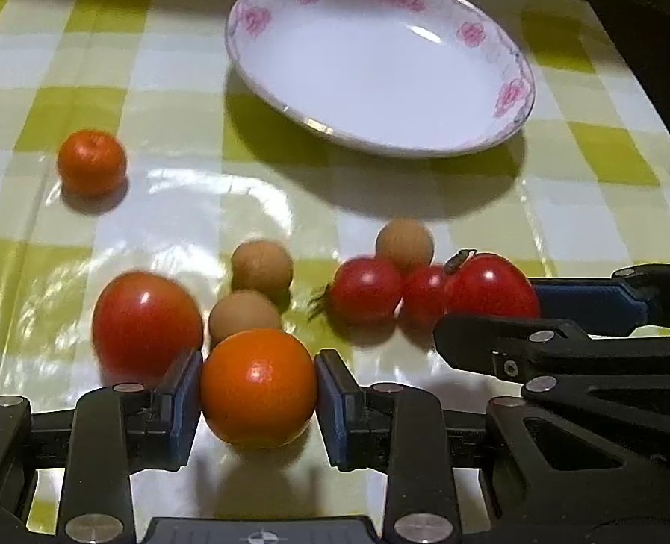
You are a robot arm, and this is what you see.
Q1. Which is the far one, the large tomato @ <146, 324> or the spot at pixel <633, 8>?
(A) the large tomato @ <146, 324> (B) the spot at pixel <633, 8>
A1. B

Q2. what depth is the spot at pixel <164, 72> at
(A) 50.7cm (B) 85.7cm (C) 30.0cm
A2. C

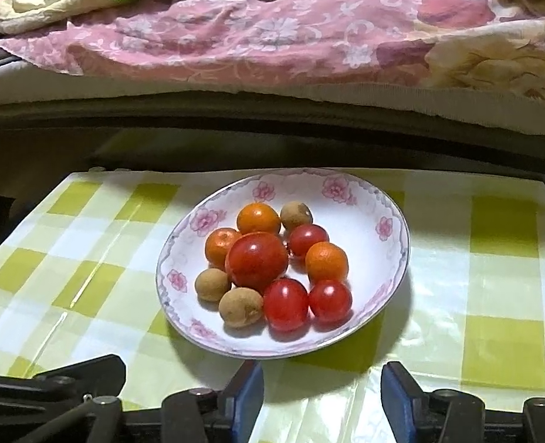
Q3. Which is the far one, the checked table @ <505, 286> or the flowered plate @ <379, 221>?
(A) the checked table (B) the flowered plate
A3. B

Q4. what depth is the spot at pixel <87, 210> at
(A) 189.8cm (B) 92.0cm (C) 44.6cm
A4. C

